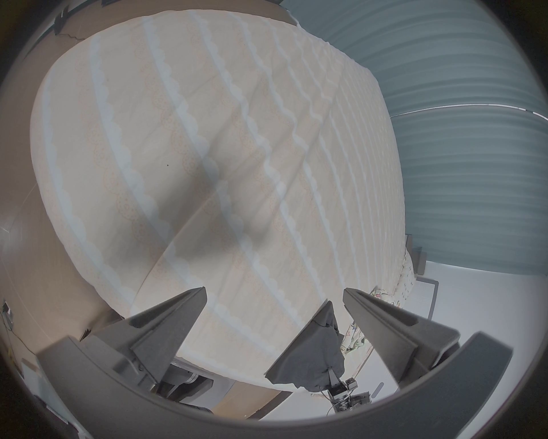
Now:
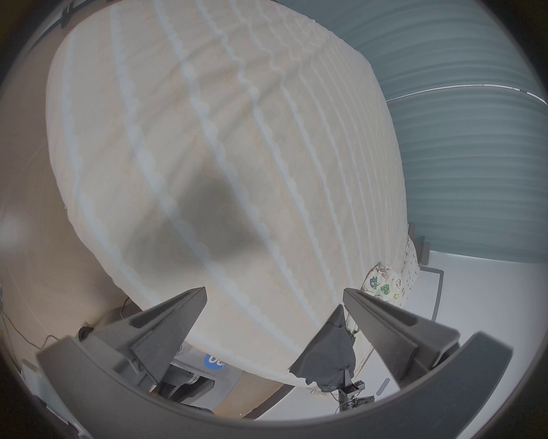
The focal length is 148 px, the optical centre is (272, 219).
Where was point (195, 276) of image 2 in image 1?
[240, 345]
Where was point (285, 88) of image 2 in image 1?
[307, 165]
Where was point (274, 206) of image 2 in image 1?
[295, 285]
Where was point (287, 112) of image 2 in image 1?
[309, 195]
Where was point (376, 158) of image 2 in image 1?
[380, 196]
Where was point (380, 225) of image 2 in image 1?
[378, 256]
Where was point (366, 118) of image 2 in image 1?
[374, 157]
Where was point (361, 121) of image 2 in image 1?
[370, 163]
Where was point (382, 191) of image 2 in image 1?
[383, 224]
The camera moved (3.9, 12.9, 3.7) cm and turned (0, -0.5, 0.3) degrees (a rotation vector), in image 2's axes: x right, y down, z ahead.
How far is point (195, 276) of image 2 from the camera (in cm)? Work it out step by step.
Same point in image 1: (240, 345)
Lens distortion: too large to triangulate
Estimated depth ≈ 14.5 cm
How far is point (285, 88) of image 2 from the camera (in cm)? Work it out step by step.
Same point in image 1: (307, 165)
Lens distortion: too large to triangulate
Estimated depth ≈ 19.6 cm
